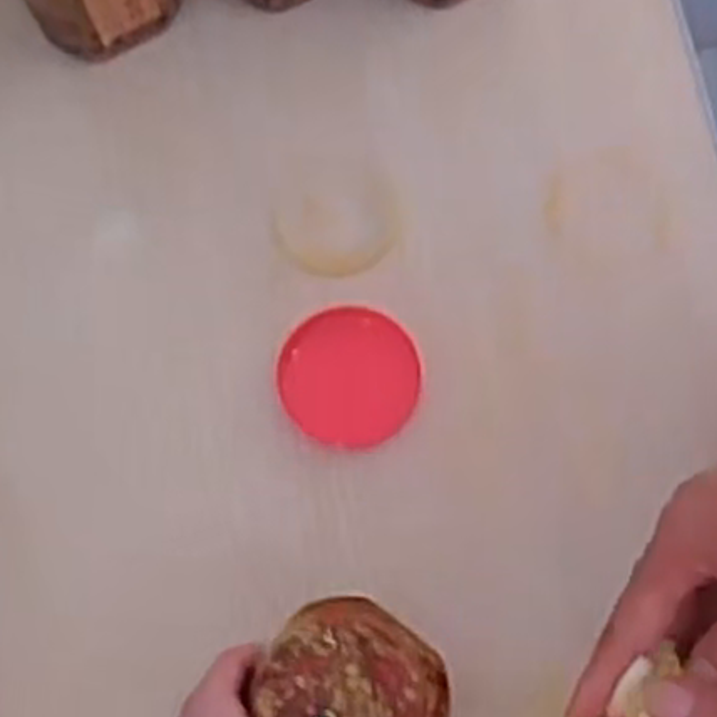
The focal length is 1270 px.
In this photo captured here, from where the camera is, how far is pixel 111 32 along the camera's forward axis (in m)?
0.690

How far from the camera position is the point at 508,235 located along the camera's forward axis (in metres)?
0.662

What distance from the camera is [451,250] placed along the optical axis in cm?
66.3

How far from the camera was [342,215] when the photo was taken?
0.666m

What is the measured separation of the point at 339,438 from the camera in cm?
63.9

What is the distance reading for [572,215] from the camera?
65.8 cm

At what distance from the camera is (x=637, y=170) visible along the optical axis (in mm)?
651

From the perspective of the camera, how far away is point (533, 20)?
0.795 m

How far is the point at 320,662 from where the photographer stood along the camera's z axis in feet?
1.621
